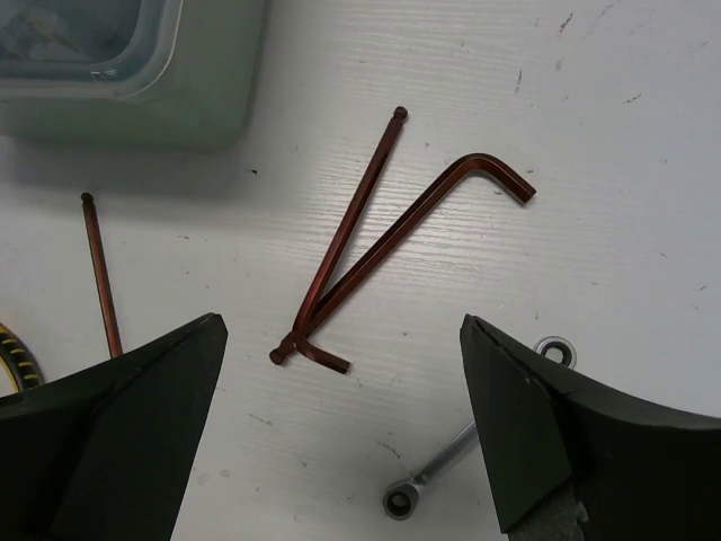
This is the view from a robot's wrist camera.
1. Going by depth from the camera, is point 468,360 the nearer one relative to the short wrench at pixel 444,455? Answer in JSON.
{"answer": true}
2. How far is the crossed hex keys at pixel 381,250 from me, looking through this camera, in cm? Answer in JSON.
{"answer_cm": 26.1}
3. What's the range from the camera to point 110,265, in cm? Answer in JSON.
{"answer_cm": 29.1}
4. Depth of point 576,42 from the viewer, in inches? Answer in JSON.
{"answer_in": 10.1}
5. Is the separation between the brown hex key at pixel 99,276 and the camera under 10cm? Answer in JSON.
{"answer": false}
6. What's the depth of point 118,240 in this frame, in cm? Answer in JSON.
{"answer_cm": 29.2}
